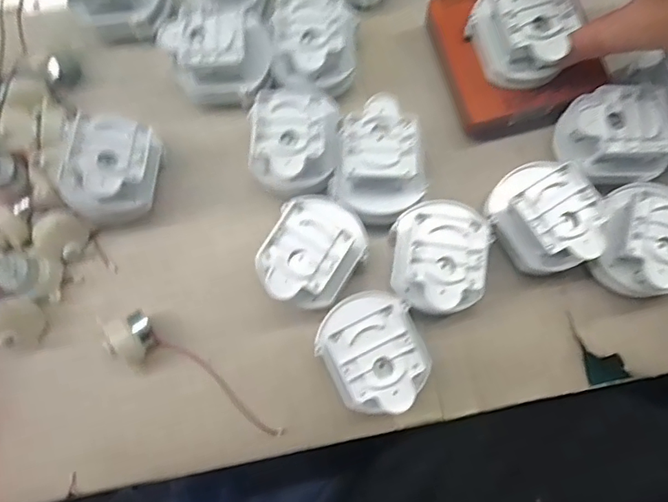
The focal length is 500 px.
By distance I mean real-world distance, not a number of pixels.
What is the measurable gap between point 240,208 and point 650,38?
0.270 meters

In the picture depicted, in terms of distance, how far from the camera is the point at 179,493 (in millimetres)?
481

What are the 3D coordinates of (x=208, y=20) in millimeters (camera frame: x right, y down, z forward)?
(-83, -153, 330)

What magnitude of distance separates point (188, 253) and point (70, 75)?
0.159 m

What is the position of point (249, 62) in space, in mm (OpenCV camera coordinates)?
(-59, -131, 347)

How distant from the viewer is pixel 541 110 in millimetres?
340

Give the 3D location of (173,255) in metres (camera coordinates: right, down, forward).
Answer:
(-0.115, 0.003, 0.360)

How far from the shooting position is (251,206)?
36.6cm

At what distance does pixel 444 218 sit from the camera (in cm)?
29.7

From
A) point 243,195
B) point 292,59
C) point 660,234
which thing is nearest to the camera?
point 660,234

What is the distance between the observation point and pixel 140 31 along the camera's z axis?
36.7 cm

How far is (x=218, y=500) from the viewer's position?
1.639 ft

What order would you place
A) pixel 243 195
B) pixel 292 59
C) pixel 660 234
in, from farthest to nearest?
pixel 243 195 > pixel 292 59 > pixel 660 234

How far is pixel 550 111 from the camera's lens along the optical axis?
0.339 meters

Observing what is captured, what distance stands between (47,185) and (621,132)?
0.371m

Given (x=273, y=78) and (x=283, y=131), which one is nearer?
(x=283, y=131)

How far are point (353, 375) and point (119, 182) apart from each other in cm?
18.4

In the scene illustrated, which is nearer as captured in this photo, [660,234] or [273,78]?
[660,234]

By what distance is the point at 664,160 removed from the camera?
0.319 meters

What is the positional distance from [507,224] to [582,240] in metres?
0.045

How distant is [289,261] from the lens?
29.9 centimetres

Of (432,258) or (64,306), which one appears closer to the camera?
(432,258)

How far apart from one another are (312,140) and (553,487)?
23.7cm
